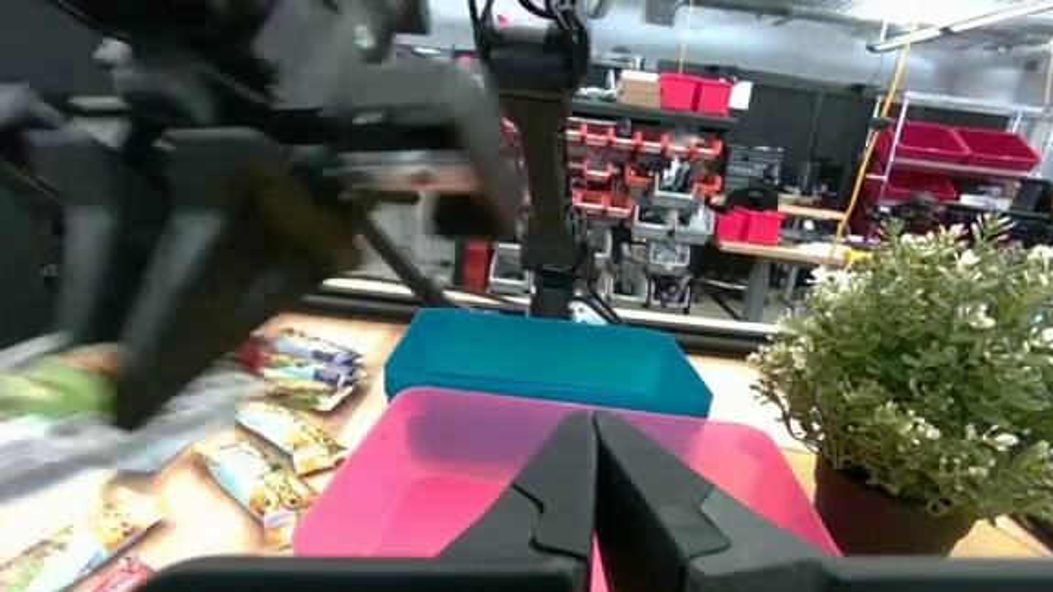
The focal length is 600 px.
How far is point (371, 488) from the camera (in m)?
0.358
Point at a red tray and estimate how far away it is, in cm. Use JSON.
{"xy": [494, 466], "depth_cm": 44.7}
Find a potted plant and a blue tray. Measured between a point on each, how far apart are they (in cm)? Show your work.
Potted plant: pixel (942, 374), depth ≈ 28.3 cm
Blue tray: pixel (547, 360), depth ≈ 62.2 cm
Difference across the image ≈ 18.0 cm
Depth difference = 62.2 - 28.3 = 33.9 cm
Straight-line distance = sqrt(difference across the image^2 + depth difference^2) = sqrt(18.0^2 + 33.9^2) = 38.4 cm
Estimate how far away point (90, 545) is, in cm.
31.9
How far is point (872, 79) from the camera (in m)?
3.950
